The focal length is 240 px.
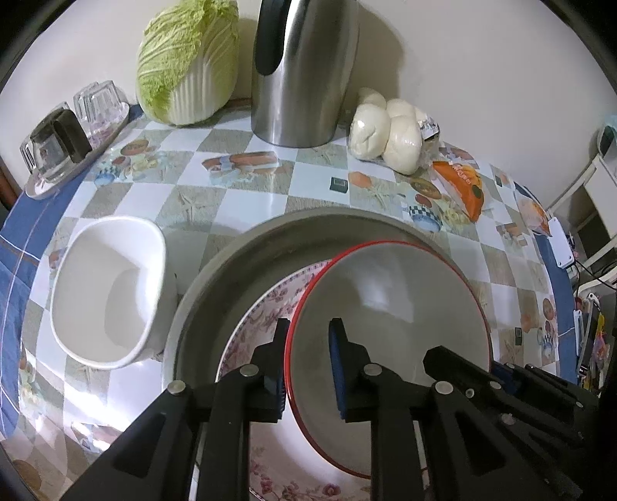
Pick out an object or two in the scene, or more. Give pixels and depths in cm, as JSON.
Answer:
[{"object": "bowl", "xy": [386, 301], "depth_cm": 14.0}]

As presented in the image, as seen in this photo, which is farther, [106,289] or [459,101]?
[459,101]

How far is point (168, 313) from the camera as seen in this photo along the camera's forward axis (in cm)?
14.1

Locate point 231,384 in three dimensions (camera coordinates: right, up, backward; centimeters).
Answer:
(-2.6, -4.0, -7.0)

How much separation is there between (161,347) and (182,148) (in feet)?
0.833

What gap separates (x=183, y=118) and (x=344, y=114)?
9.48 inches

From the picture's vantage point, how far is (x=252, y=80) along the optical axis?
0.229m

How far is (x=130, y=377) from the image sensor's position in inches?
5.51

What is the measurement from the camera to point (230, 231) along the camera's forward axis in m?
0.213

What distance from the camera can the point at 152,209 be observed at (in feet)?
0.693

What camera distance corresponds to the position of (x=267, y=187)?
24.4cm

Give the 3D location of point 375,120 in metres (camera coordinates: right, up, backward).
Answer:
(0.083, 0.175, -0.240)

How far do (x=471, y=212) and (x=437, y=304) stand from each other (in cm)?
21.9

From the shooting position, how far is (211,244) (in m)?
0.204

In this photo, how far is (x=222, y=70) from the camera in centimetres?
21.7

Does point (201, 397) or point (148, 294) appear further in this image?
point (148, 294)

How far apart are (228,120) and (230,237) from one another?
0.221m

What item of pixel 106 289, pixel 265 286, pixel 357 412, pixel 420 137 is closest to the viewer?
pixel 357 412
